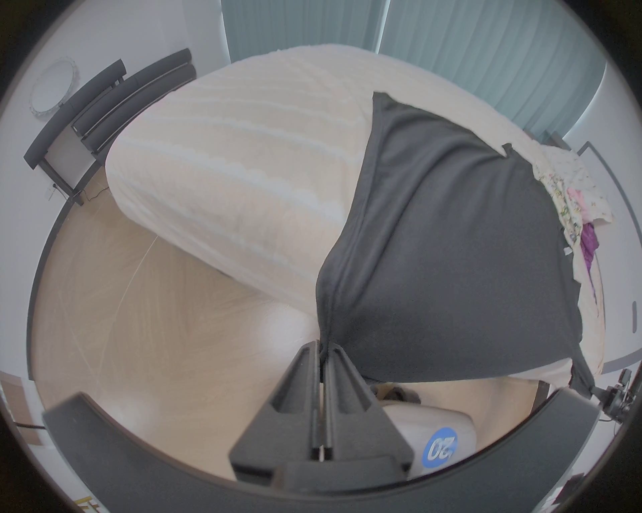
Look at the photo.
### Give me the range from the camera to the spot at pixel (x=210, y=353).
About 45.6 cm.

### distance from camera to the spot at pixel (x=449, y=386)?
About 44.7 cm.

### Work out how far the spot at pixel (x=182, y=189) is from the spot at pixel (x=321, y=158).
About 17.3 cm.

